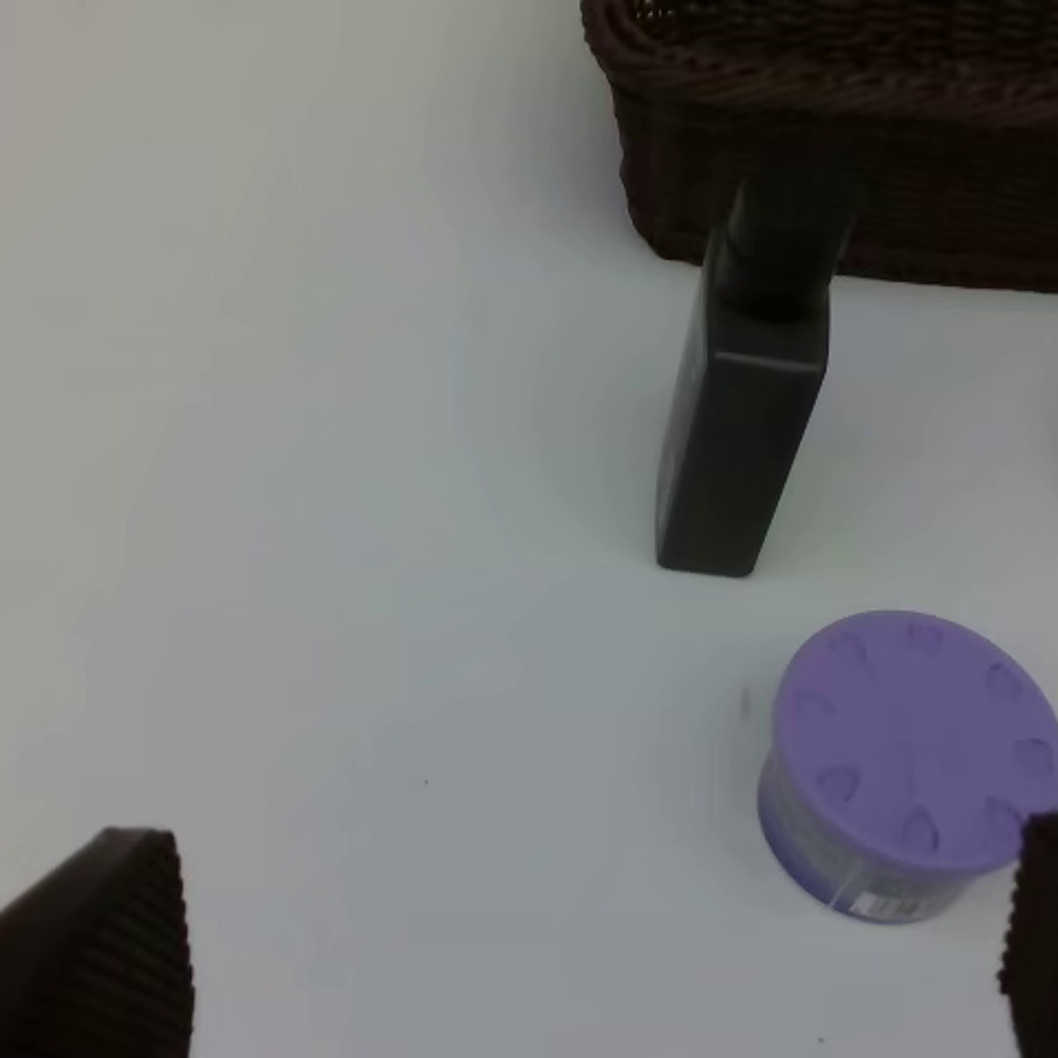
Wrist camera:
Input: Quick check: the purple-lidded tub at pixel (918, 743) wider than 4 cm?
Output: Yes
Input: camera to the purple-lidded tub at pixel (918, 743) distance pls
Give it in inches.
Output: Approximately 13.8 in
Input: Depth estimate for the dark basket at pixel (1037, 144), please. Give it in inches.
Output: Approximately 17.9 in
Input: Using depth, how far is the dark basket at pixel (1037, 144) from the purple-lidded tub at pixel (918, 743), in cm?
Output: Approximately 22.4 cm
